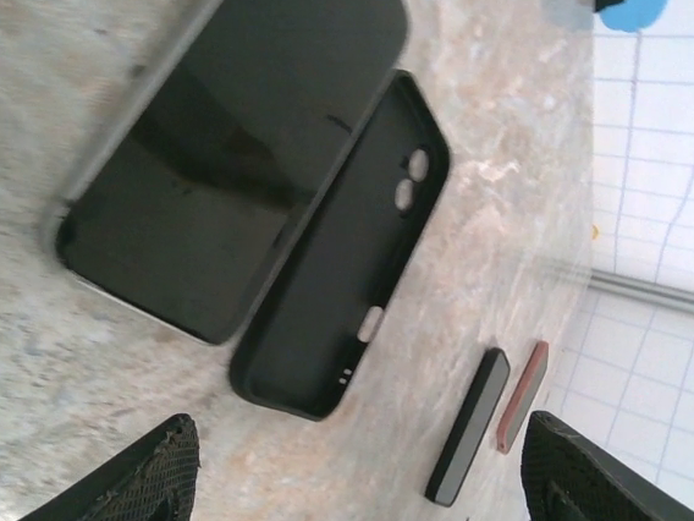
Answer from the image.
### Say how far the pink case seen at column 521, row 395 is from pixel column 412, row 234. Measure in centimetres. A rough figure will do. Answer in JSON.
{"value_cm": 43}

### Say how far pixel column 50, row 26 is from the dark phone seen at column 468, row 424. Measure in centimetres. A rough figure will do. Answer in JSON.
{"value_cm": 40}

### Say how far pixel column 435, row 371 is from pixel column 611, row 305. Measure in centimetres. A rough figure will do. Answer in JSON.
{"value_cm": 75}

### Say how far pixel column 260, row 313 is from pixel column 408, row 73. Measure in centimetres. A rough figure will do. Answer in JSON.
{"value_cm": 12}

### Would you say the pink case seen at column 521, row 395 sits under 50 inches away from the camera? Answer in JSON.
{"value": true}

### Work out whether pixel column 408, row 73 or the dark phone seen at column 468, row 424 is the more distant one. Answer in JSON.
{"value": "dark phone seen at column 468, row 424"}

